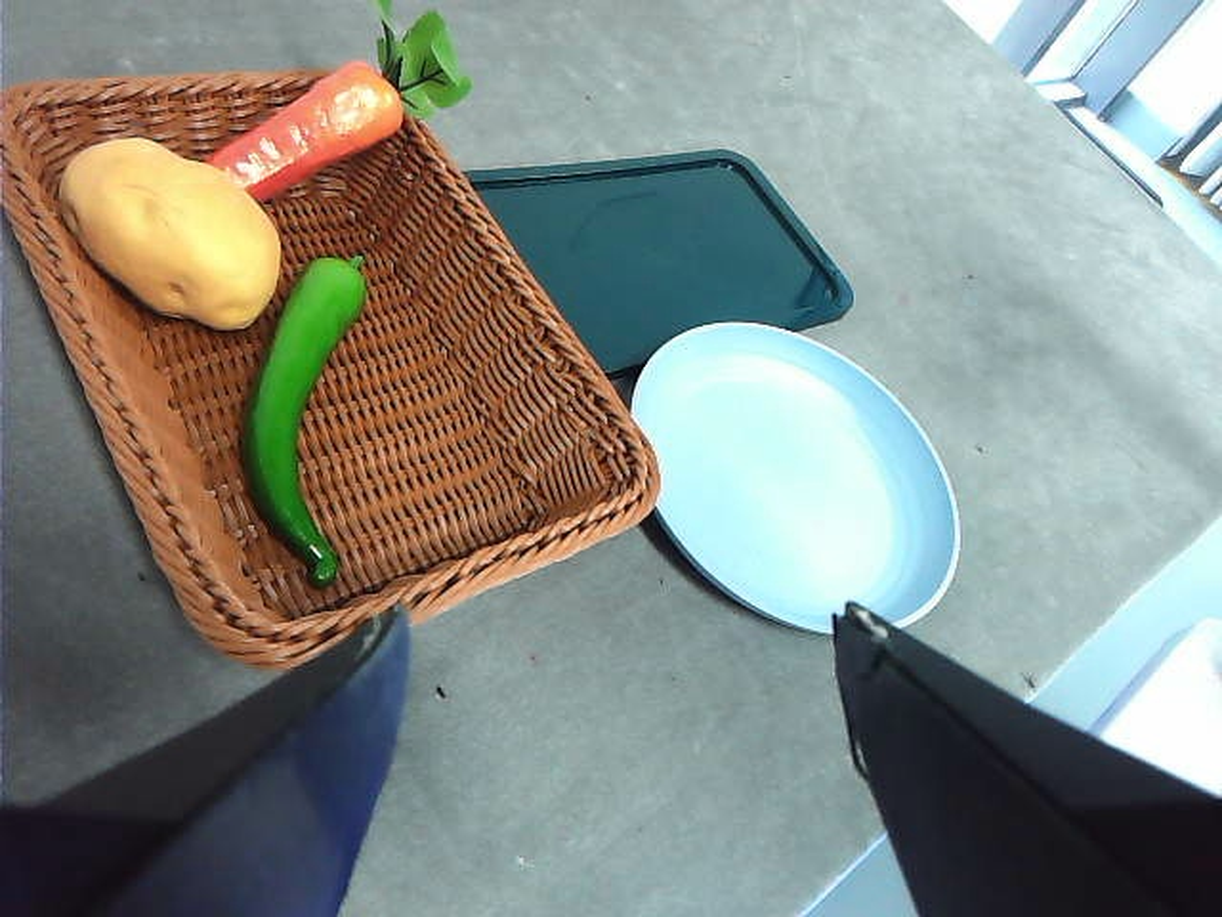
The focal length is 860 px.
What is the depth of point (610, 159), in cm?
60.3
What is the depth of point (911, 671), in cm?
10.5
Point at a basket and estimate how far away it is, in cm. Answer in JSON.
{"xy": [480, 554], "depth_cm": 33.1}
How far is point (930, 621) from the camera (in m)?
0.477
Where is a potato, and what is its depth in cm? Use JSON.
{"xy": [170, 234], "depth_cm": 35.2}
